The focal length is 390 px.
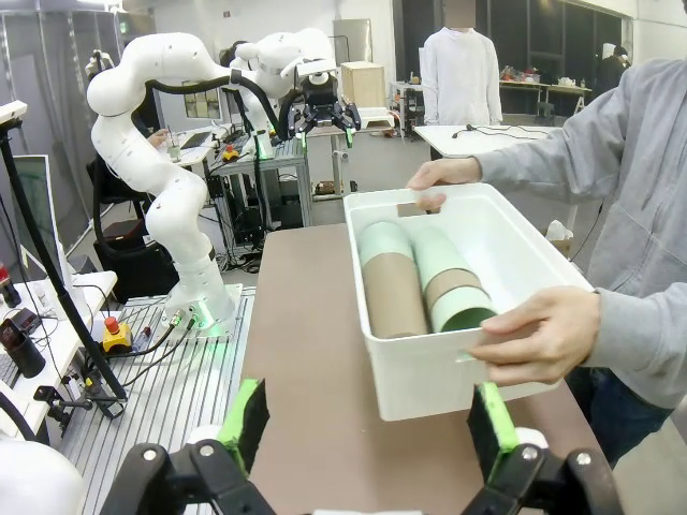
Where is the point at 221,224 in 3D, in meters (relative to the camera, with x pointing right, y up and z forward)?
(-0.738, 0.295, 2.502)

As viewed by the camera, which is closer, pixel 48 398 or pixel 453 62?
pixel 48 398

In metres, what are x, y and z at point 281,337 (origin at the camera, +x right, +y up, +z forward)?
(-0.109, -0.143, 0.812)

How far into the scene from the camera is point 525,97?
177.18 inches

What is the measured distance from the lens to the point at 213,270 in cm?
104.3

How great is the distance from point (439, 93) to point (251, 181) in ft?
4.893

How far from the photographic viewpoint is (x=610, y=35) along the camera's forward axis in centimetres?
391.4

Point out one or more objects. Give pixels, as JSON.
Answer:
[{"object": "basket", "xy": [430, 376]}]

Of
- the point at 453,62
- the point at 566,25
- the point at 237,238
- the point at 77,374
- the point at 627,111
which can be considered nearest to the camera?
the point at 627,111

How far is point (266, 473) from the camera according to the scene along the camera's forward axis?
1.789 ft

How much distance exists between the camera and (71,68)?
296.8 centimetres

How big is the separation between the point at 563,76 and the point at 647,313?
566.6 cm

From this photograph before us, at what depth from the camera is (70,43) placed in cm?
287.3

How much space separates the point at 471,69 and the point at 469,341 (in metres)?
1.870

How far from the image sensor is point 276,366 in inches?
29.29

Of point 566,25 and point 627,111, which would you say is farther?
point 566,25

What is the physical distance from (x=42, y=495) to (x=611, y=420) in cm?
82.6

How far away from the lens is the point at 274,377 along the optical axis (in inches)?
28.34
